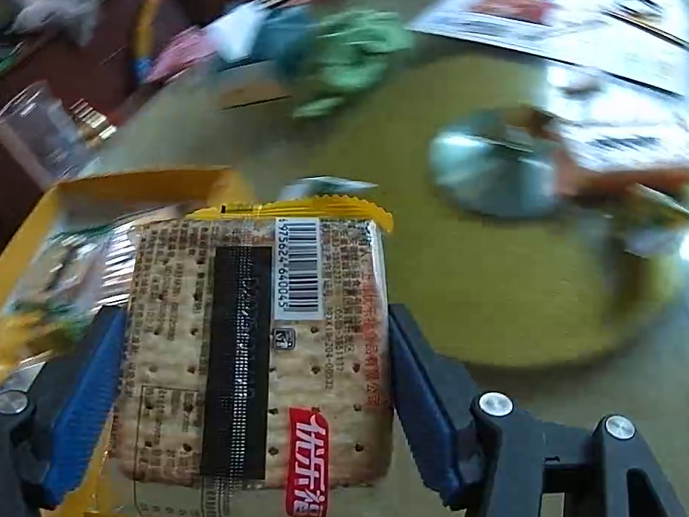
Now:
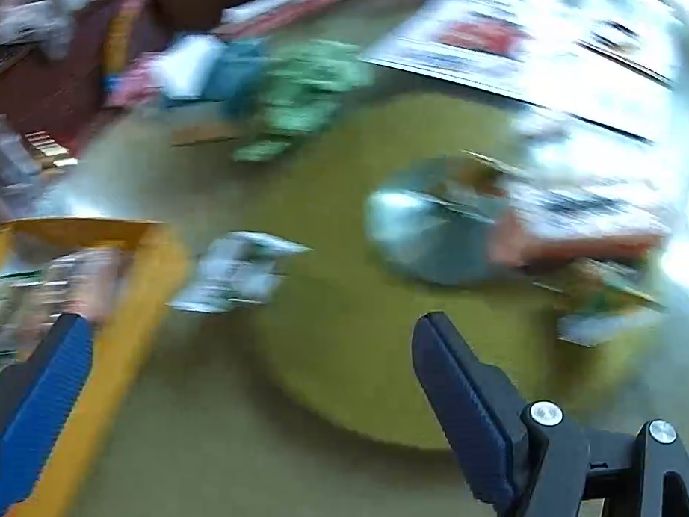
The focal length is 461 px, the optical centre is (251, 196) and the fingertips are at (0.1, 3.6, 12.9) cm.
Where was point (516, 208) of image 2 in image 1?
[567, 146]
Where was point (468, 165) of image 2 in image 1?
[519, 112]
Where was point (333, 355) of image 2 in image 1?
[413, 282]
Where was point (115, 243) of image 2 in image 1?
[182, 193]
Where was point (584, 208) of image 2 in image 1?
[628, 145]
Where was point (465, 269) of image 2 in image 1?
[523, 203]
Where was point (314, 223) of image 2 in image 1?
[377, 169]
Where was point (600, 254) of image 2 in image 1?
[647, 183]
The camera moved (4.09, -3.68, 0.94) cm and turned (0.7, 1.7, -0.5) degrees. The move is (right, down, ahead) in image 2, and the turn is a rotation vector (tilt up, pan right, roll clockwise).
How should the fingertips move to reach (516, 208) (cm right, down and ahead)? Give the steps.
In image 1: (567, 146)
Lens distortion: too large to triangulate
Depth by eye ≈ 25.4 cm
Right of the camera ≈ 16.6 cm
Down from the camera ≈ 0.7 cm
From the fingertips = (right, down, depth) - fingertips = (16.6, 0.7, 25.4) - (0.1, 3.6, 12.9) = (16.5, -2.9, 12.5) cm
Between the fingers? no
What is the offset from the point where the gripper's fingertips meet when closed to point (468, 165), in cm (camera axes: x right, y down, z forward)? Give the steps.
In image 1: (519, 112)
Lens distortion: too large to triangulate
Depth by eye ≈ 28.3 cm
Right of the camera ≈ 14.6 cm
Down from the camera ≈ -2.1 cm
From the fingertips = (right, down, depth) - fingertips = (14.6, -2.1, 28.3) - (0.1, 3.6, 12.9) = (14.5, -5.7, 15.4) cm
Between the fingers? no
